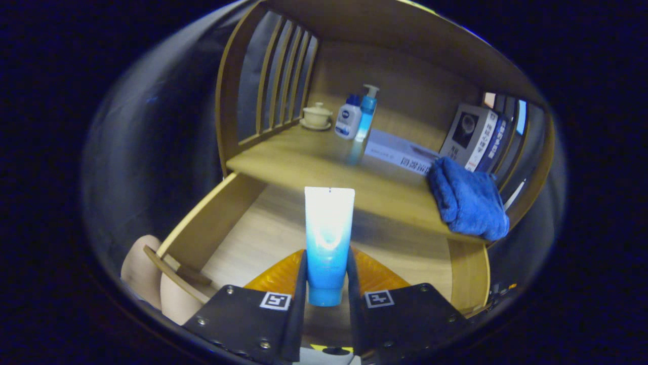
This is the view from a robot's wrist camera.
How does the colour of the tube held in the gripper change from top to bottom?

It fades from white at the top to blue at the bottom.

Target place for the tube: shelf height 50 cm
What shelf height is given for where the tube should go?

50 cm

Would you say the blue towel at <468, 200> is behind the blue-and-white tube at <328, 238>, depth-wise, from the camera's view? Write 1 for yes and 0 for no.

1

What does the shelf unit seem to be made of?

Light-coloured wood.

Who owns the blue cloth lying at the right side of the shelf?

Can't tell from the photo.

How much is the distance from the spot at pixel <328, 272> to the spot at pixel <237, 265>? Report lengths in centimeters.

20.0

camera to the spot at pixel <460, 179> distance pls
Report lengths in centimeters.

21.5

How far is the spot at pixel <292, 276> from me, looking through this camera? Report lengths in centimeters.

9.4

